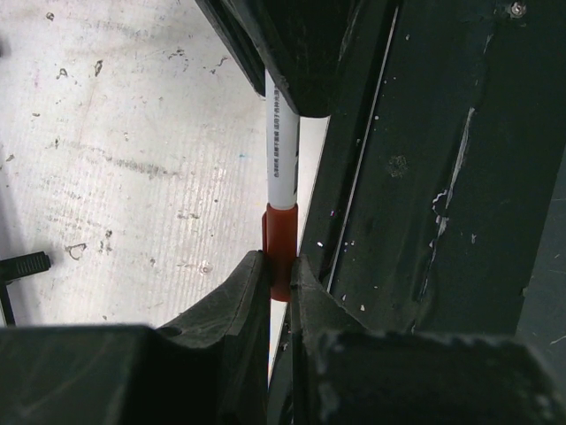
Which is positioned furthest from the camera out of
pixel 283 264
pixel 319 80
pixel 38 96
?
pixel 38 96

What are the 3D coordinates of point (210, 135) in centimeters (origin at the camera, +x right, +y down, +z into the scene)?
(-4.8, -5.1, 25.7)

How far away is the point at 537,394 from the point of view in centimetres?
3.0

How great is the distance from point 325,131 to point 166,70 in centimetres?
11.2

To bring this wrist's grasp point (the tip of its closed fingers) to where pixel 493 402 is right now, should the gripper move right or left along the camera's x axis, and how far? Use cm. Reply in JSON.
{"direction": "right", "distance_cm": 1.8}

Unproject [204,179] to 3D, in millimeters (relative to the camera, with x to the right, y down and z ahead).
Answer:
(-52, -22, 258)

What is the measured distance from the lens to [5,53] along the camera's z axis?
25.4cm

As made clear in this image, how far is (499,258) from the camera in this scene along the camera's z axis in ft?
0.85

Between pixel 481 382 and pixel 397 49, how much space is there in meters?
0.27

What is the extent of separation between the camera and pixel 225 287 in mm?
104

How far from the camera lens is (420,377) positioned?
0.100 feet

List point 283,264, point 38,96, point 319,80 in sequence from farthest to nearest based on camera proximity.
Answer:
point 38,96 → point 283,264 → point 319,80

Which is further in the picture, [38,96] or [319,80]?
[38,96]

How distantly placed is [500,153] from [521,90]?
4.5cm

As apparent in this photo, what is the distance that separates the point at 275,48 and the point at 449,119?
8.04 inches

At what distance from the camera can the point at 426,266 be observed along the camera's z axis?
0.26m

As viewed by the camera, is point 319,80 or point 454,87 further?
point 454,87

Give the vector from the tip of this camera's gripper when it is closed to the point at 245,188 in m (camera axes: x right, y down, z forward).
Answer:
(-0.024, -0.035, 0.109)

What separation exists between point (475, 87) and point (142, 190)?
0.23 m

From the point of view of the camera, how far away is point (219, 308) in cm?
8.9

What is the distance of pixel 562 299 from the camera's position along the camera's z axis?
0.26 m

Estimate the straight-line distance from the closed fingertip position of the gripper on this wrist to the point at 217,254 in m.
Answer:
0.12

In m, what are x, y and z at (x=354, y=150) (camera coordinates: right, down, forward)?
(0.049, -0.042, 0.260)

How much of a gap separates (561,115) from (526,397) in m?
0.29

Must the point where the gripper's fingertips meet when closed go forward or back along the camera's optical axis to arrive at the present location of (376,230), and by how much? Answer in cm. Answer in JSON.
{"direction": "forward", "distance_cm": 11.2}

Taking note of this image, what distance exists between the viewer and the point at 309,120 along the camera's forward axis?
0.845 feet

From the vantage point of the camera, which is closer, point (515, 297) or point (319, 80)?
point (319, 80)
